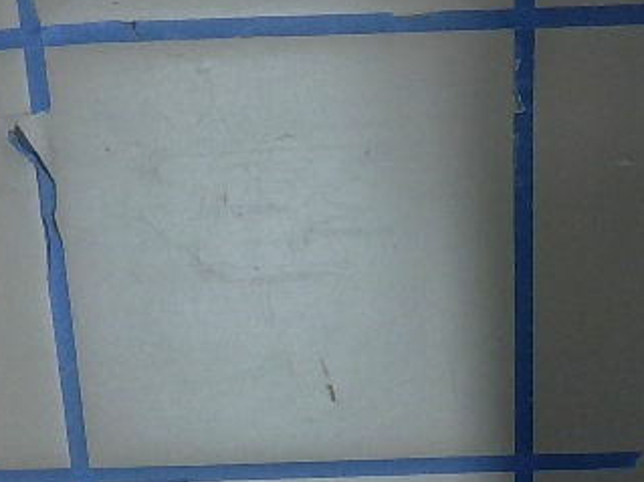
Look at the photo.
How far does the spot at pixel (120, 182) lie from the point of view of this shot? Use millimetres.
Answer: About 485 millimetres.
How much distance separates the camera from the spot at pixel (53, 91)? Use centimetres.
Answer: Depth: 47.4 centimetres.
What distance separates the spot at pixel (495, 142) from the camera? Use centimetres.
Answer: It's about 46.3 centimetres away.
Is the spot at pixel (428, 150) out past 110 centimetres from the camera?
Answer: no
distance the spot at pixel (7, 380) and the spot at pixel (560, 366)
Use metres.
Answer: roughly 0.295 metres
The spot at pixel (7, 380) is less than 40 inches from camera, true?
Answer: yes
